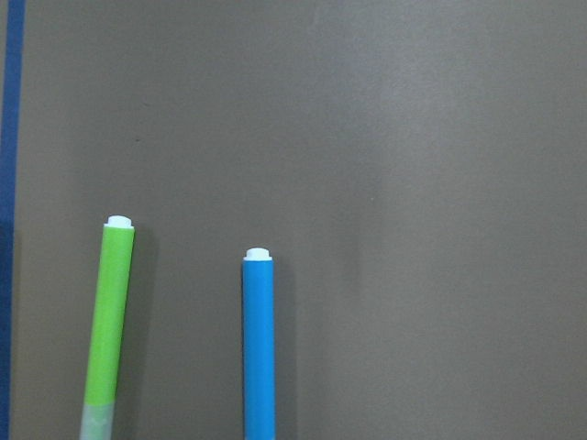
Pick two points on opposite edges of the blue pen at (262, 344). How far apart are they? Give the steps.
True size ≈ 1.4 cm
Endpoints: (244, 344), (273, 344)
Size in the image = 273 − 244 = 29 px
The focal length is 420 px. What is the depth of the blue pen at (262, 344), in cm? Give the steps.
Distance = focal length × true size ÷ size in the image = 420 × 1.4 ÷ 29 = 20.3 cm
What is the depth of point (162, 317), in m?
0.211
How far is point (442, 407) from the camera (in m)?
0.209
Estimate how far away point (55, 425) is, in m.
0.208
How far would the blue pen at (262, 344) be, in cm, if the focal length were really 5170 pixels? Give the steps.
Distance = focal length × true size ÷ size in the image = 5170 × 1.4 ÷ 29 = 249.6 cm
